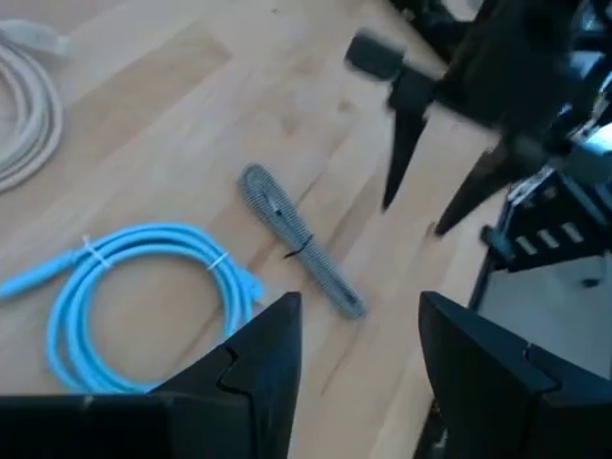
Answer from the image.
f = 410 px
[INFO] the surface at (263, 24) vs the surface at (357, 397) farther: The surface at (263, 24).
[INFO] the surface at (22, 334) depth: 11 inches.
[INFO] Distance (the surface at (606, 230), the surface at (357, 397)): 22 inches.
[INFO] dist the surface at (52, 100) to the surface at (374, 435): 15 inches.
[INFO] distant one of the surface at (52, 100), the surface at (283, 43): The surface at (283, 43).
